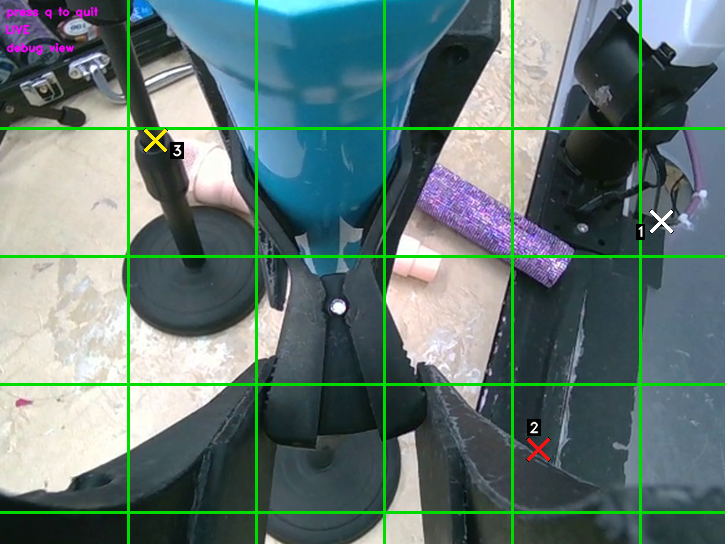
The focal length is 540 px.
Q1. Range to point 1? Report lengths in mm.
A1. around 482 millimeters

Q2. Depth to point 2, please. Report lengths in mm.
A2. around 377 millimeters

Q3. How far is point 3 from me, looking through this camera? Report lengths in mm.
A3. around 289 millimeters

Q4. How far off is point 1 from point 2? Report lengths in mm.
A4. around 251 millimeters

